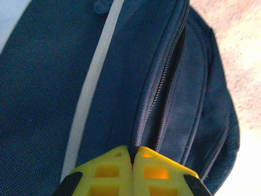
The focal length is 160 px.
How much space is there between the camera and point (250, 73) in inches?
9.81

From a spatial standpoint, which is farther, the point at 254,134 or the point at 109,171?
the point at 254,134

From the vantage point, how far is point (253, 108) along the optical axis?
0.25 metres

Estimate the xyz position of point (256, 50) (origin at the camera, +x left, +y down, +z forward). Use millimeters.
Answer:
(-200, -75, 249)

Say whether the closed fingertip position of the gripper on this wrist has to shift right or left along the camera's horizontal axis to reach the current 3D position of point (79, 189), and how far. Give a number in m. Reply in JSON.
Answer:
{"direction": "left", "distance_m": 0.019}

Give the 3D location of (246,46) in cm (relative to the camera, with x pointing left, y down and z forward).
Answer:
(-18.4, -8.1, 24.8)

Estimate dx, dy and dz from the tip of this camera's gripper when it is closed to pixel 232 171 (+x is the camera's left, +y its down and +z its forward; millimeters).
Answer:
(-162, 84, 158)

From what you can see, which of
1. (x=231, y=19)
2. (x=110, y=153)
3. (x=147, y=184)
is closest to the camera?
(x=147, y=184)

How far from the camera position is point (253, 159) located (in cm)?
25.2

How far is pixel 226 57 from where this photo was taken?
248 mm

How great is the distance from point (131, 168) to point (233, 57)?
0.853 ft

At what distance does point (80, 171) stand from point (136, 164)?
0.94 inches

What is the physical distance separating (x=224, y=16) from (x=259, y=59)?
0.09m

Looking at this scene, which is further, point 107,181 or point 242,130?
point 242,130

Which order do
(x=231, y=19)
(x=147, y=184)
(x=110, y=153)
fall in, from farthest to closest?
(x=231, y=19) → (x=110, y=153) → (x=147, y=184)

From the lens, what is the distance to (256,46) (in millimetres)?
249

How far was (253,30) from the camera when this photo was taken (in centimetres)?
24.8

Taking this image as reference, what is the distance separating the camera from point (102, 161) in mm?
73

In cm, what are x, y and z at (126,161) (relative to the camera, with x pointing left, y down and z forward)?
(0.2, 2.9, 7.2)

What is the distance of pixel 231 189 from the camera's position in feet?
0.83

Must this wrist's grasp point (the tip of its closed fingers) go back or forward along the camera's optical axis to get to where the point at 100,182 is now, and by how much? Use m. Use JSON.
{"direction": "back", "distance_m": 0.035}

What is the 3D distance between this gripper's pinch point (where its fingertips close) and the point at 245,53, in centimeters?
26.1

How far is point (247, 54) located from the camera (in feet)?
0.82

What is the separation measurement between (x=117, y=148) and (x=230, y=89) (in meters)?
0.24

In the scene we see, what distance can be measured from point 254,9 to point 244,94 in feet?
0.44

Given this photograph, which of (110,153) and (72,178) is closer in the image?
(72,178)

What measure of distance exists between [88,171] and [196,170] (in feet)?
0.47
